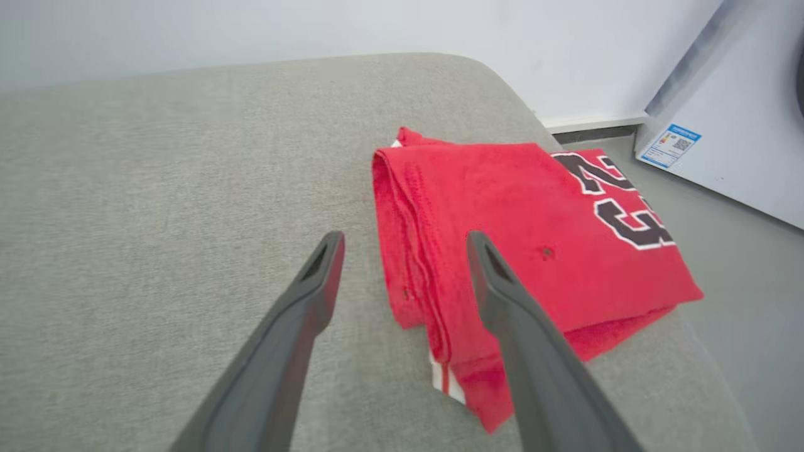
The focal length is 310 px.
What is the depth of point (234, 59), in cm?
48.2
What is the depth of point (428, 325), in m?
0.147
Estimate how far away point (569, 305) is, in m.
0.156
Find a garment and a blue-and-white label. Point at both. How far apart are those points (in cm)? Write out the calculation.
Garment: at (570, 223), depth ≈ 18.3 cm
Blue-and-white label: at (676, 140), depth ≈ 71.9 cm
Difference in the image plane ≈ 59.5 cm
Depth difference = 71.9 - 18.3 = 53.6 cm
Straight-line distance = √(difference in the image plane² + depth difference²) = √(59.5² + 53.6²) = 80.1 cm
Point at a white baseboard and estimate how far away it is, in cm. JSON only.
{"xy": [559, 126], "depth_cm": 75.8}
